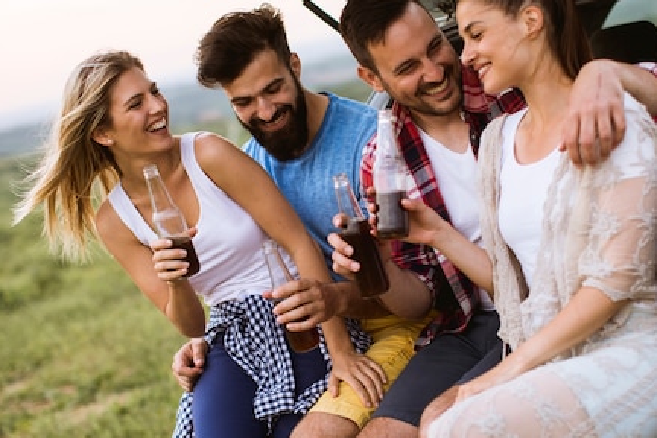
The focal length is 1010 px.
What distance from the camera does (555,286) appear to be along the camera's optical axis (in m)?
2.49

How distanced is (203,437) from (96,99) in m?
1.18

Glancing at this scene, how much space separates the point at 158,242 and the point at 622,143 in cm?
144

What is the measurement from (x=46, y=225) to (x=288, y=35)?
111cm

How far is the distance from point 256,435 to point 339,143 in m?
1.03

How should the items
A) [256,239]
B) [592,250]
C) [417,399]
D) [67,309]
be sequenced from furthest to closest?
[67,309] > [256,239] > [417,399] > [592,250]

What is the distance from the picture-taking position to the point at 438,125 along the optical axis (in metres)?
3.18

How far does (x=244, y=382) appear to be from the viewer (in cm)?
318

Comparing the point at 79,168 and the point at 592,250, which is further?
the point at 79,168

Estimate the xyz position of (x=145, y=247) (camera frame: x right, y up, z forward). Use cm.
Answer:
(-63, -10, 348)

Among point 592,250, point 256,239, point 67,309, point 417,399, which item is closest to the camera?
point 592,250

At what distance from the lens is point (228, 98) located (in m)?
3.51

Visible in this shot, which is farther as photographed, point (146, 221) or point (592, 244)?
point (146, 221)

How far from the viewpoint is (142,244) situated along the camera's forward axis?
3.48 meters

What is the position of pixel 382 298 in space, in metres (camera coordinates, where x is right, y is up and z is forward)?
(0.17, -0.25, 3.08)

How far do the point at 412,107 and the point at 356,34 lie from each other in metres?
0.30

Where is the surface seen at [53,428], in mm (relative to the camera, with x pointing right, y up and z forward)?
(-1935, -1475, 7160)

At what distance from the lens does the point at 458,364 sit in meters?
2.95

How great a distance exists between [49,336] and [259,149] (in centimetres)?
708

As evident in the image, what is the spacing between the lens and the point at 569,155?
238cm

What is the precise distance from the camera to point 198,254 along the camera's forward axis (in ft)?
11.0

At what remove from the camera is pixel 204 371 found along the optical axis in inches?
128

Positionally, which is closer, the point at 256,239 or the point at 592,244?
the point at 592,244
